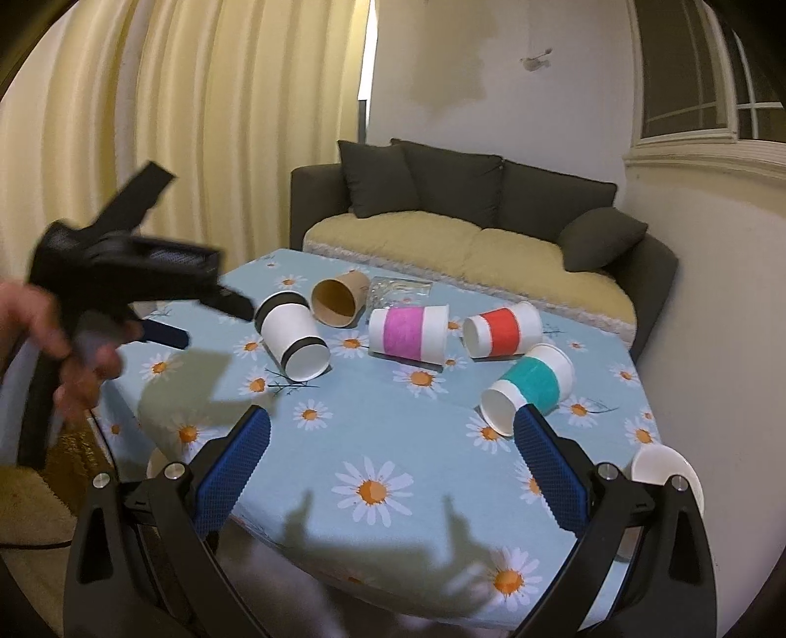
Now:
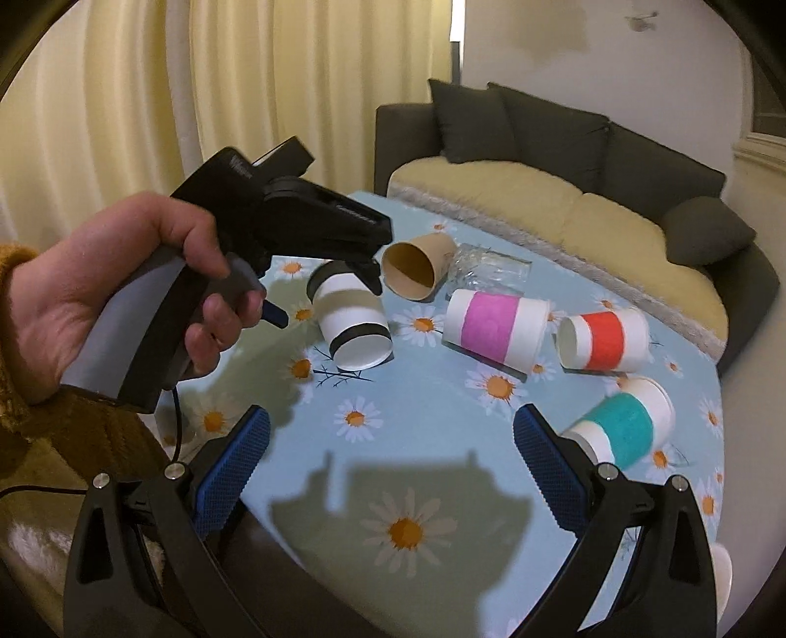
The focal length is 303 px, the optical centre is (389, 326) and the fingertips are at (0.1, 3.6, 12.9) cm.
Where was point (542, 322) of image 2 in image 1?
[445, 321]
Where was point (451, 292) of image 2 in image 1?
[369, 316]
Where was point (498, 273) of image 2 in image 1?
[406, 294]
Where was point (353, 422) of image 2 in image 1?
[308, 417]
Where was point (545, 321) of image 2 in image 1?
[449, 323]
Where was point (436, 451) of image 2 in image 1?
[381, 428]
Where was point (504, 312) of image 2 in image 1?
[414, 318]
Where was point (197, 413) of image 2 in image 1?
[172, 430]
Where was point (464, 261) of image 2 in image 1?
[377, 289]
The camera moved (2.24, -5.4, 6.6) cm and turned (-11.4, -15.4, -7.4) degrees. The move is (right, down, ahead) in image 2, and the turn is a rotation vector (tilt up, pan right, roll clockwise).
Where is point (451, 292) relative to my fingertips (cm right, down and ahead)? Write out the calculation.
In image 1: (369, 316)
Lens distortion: small
Corrected for the turn = (369, 316) rotated by (11.4, 15.4, 7.4) degrees = (458, 256)
Parallax in y = 256 - 292 = -36 px
Pixels from centre = 256 - 326 = -70 px
Depth = (focal length * move down - pixels from centre * move ahead) / parallax = (303 * (-5.4) - (-70) * 6.6) / (-36) = (-1636.2 - (-462)) / (-36) = -1174.2 / (-36) = 32.6 cm
Right of the camera = (x - centre x) * depth / focal length = (451 - 389) * 32.6 / 303 = 6.7 cm
Down from the camera = (y - centre y) * depth / focal length = (292 - 326) * 32.6 / 303 = -3.7 cm
Offset = (right, down, depth) - fingertips = (6.7, -3.7, 32.6) - (0.1, 3.6, 12.9) = (6.6, -7.3, 19.7) cm
Between the fingers? no
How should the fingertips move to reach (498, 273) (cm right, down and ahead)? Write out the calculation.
In image 1: (406, 294)
Lens distortion: too large to triangulate
Depth by eye ≈ 30.0 cm
Right of the camera ≈ 11.5 cm
Down from the camera ≈ -5.6 cm
Offset = (right, down, depth) - fingertips = (11.5, -5.6, 30.0) - (0.1, 3.6, 12.9) = (11.4, -9.2, 17.1) cm
Between the fingers? no
